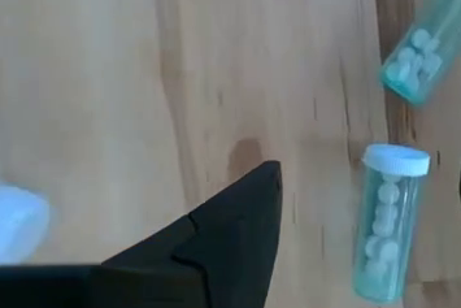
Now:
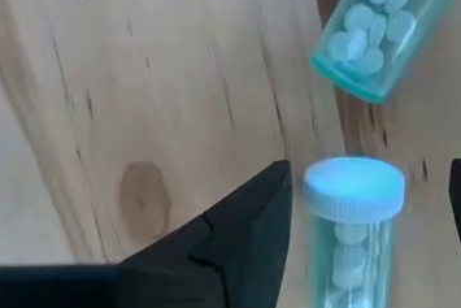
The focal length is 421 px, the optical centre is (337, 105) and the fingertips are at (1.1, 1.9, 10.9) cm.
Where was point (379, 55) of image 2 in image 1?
[417, 80]
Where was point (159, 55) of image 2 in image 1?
[271, 69]
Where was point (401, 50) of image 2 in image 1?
[431, 77]
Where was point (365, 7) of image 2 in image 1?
[411, 49]
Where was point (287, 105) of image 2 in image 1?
[353, 108]
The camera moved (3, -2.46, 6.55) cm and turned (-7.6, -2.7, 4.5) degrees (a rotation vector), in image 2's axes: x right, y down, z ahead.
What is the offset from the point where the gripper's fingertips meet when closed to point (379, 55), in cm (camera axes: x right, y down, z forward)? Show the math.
Same point in image 1: (417, 80)
Lens distortion: small
Corrected for the turn = (417, 80) rotated by (7.6, 2.7, -4.5) degrees = (435, 15)
Parallax in x = 435 − 379 = 56 px
Pixels from centre = 435 − 337 = 98 px
Depth = (focal length × move right − pixels from centre × move ahead) / parallax = (421 × 3 − 98 × 6.55) / 56 = (1263 − 641.9) / 56 = 621.1 / 56 = 11.1 cm
Right of the camera = (x − centre x) × depth / focal length = (379 − 337) × 11.1 / 421 = 1.1 cm
Down from the camera = (y − centre y) × depth / focal length = (55 − 105) × 11.1 / 421 = -1.3 cm
From the fingertips = (right, down, depth) − fingertips = (1.1, -1.3, 11.1) − (1.1, 1.9, 10.9) = (0.0, -3.2, 0.2) cm
Between the fingers? no
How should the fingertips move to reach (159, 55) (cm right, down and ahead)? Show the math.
Same point in image 1: (271, 69)
Lens distortion: small
Corrected for the turn = (271, 69) rotated by (7.6, 2.7, -4.5) degrees = (285, 17)
Parallax in x = 285 − 159 = 126 px
Pixels from centre = 285 − 337 = -52 px
Depth = (focal length × move right − pixels from centre × move ahead) / parallax = (421 × 3 − (-52) × 6.55) / 126 = (1263 − (-340.6)) / 126 = 1603.6 / 126 = 12.7 cm
Right of the camera = (x − centre x) × depth / focal length = (159 − 337) × 12.7 / 421 = -5.4 cm
Down from the camera = (y − centre y) × depth / focal length = (55 − 105) × 12.7 / 421 = -1.5 cm
From the fingertips = (right, down, depth) − fingertips = (-5.4, -1.5, 12.7) − (1.1, 1.9, 10.9) = (-6.5, -3.4, 1.8) cm
Between the fingers? no
